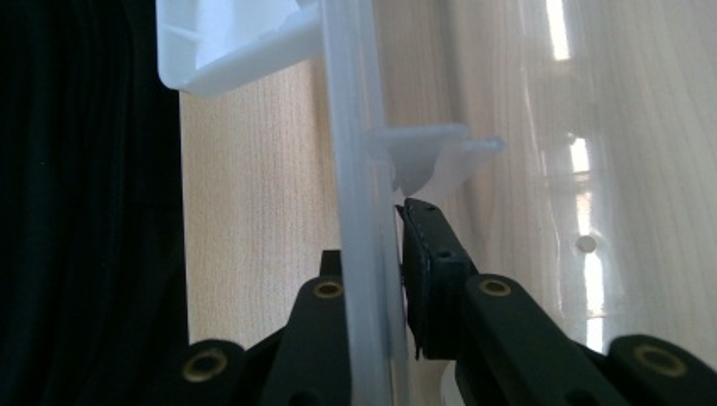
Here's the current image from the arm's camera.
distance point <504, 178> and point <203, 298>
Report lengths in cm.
13.0 cm
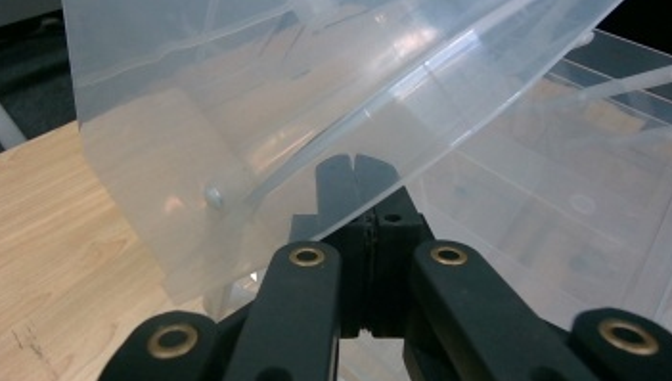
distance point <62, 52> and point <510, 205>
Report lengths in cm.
193.5 cm
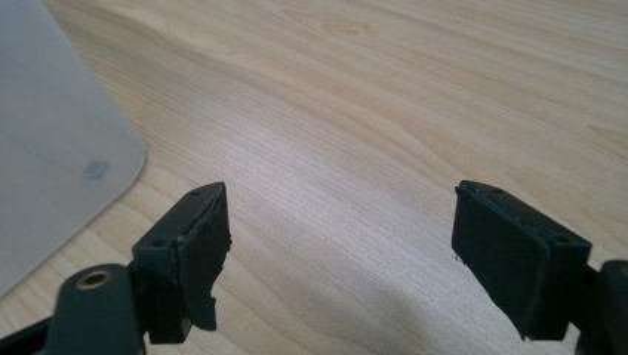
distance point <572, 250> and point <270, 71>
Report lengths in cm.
19.1 cm
